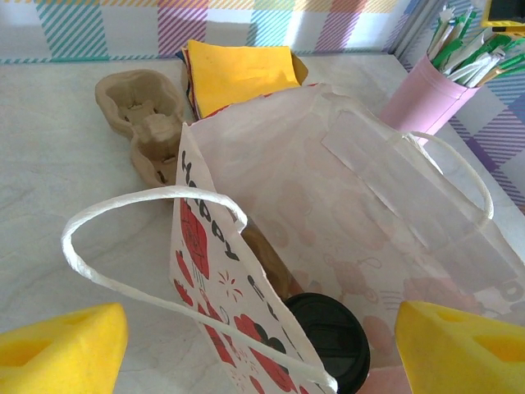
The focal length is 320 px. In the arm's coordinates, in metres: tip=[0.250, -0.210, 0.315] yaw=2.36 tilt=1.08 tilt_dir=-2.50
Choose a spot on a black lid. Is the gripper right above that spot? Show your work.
Black lid: at (334, 332)
Spot straight below the gripper: (183, 392)
Offset right in the image: about 0.111 m
Offset up in the image: about 0.038 m
Image right, in the arm's axes = (cos(yaw), sin(yaw)) = (cos(2.36), sin(2.36)) = (-0.710, 0.704)
Image up, in the arm's axes = (-sin(yaw), cos(yaw)) = (-0.704, -0.710)
Move = offset right * image right + offset up * image up = 0.111 * (-0.710, 0.704) + 0.038 * (-0.704, -0.710) = (-0.106, 0.051) m
Goal = tip + move = (0.250, -0.210) + (-0.106, 0.051) = (0.144, -0.159) m
Length of the move = sqrt((-0.106)^2 + 0.051^2) = 0.118 m
Lined up (within 0.02 m)? 0.118 >= 0.02, so no
